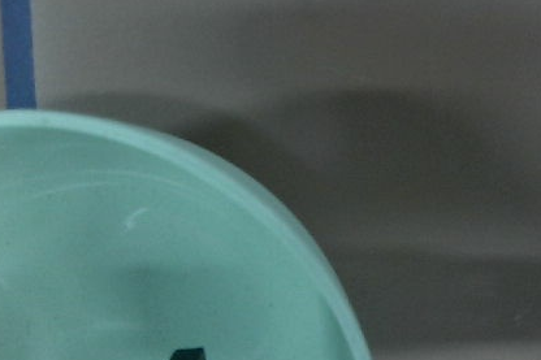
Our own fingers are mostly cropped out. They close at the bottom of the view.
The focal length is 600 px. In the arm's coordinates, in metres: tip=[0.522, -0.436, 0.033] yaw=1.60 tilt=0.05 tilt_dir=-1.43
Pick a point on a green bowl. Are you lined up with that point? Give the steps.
Green bowl: at (92, 247)
Going straight down, the gripper lands at: (384, 307)
Error right in the picture ~ -0.089 m
Error up in the picture ~ 0.024 m
Picture right, in the arm's axes = (cos(yaw), sin(yaw)) = (cos(1.60), sin(1.60)) = (-0.029, 1.000)
Picture up, in the arm's axes = (-sin(yaw), cos(yaw)) = (-1.000, -0.029)
Move = error right * picture right + error up * picture up = -0.089 * (-0.029, 1.000) + 0.024 * (-1.000, -0.029) = (-0.021, -0.090) m
New position = tip + move = (0.522, -0.436) + (-0.021, -0.090) = (0.501, -0.526) m
Distance to move = sqrt((-0.021)**2 + (-0.090)**2) = 0.092 m
Lined up (within 0.02 m)? 0.092 >= 0.02, so no
